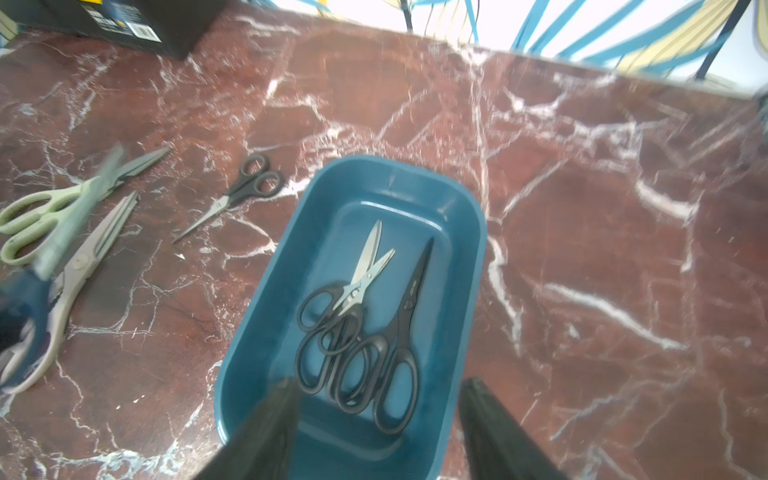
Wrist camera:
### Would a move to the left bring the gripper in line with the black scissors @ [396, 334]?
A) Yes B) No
B

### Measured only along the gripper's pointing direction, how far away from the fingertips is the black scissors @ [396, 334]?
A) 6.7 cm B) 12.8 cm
B

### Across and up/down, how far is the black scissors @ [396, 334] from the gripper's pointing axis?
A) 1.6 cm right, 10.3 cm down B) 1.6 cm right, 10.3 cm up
A

